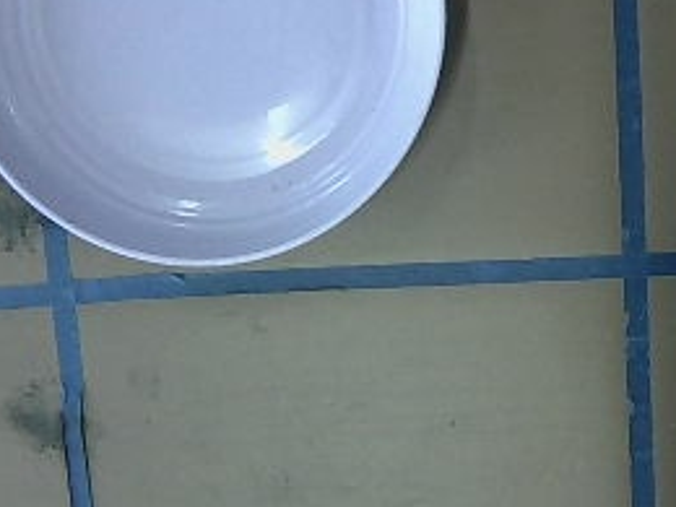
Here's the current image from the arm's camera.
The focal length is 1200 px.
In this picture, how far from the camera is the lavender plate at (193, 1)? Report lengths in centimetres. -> 49.5
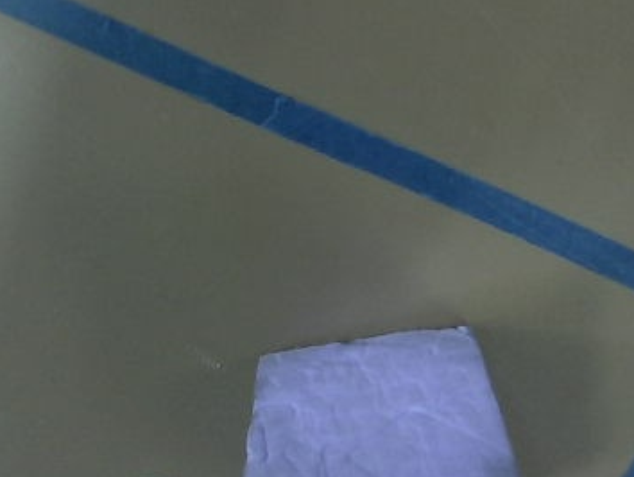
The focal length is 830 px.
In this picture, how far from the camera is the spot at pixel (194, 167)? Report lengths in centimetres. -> 21.1
